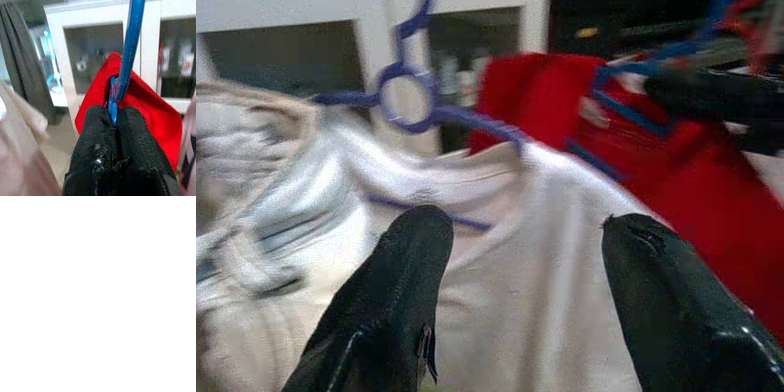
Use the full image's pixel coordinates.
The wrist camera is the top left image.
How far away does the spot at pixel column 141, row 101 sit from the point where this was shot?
I'd estimate 5.2 inches.
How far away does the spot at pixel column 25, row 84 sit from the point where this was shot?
I'd estimate 45.6 inches.
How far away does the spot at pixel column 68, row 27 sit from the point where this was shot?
I'd estimate 25.8 inches.
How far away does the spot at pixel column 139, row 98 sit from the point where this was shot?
I'd estimate 5.2 inches.
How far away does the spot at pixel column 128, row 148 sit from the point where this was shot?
I'd estimate 2.5 inches.
